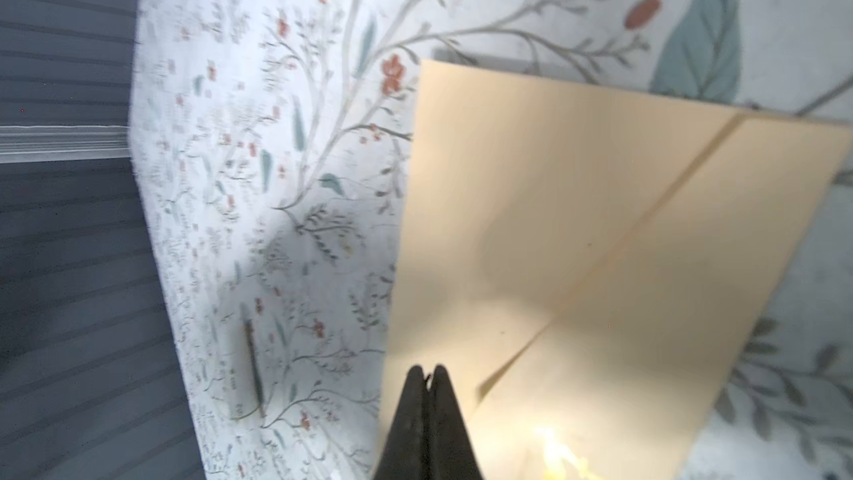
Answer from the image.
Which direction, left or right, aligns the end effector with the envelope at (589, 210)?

right

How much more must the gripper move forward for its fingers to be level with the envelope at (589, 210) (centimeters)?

2

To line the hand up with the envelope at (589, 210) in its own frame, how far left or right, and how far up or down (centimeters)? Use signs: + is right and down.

(5, -4)

